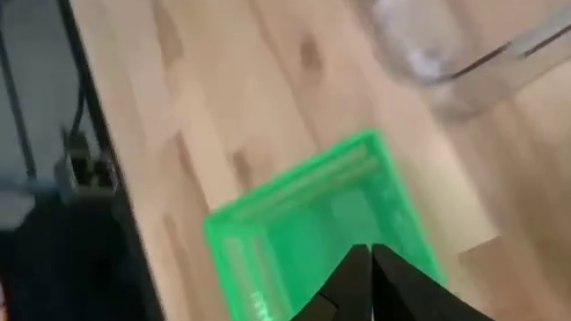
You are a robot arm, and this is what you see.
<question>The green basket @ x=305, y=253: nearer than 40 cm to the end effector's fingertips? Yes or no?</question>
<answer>yes</answer>
